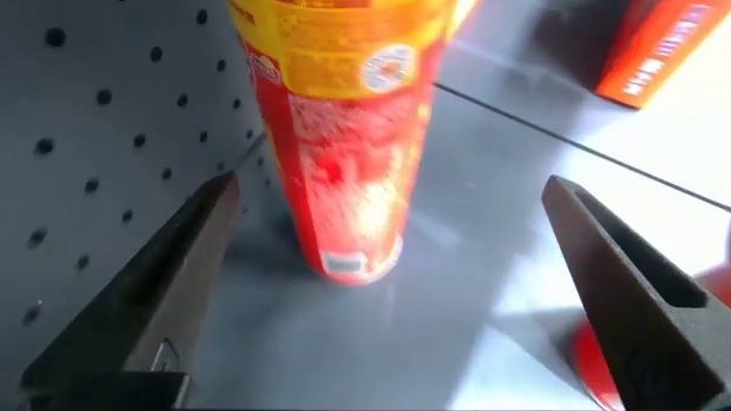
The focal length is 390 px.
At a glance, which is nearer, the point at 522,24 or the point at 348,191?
the point at 348,191

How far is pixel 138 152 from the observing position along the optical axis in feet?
0.518

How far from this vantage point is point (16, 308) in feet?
0.469

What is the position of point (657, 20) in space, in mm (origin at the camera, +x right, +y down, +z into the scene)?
(204, -129, 274)

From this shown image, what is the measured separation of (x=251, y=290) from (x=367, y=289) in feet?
0.231

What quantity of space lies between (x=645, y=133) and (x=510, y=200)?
0.461ft

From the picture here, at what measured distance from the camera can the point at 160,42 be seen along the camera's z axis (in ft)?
0.473

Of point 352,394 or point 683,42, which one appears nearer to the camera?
point 352,394

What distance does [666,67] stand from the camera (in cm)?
29.3

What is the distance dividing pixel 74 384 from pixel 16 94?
3.86 inches

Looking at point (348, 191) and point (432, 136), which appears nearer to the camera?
point (348, 191)

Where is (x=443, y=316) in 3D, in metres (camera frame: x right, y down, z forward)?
(0.046, 0.067, 0.233)

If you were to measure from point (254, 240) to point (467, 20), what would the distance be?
0.279 m

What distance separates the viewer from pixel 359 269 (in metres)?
0.215

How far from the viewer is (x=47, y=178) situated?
130 mm

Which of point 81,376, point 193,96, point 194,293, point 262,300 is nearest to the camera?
point 81,376

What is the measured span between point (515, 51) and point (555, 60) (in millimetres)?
37

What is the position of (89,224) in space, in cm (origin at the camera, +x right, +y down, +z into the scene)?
(-11.0, 0.7, 15.2)

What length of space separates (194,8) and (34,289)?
0.410 feet

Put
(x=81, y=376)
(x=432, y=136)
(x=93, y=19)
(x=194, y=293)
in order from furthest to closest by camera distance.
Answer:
(x=432, y=136) > (x=93, y=19) > (x=194, y=293) > (x=81, y=376)

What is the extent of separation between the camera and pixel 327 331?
0.225m

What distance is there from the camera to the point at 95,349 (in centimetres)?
6.5

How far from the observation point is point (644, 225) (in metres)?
0.272
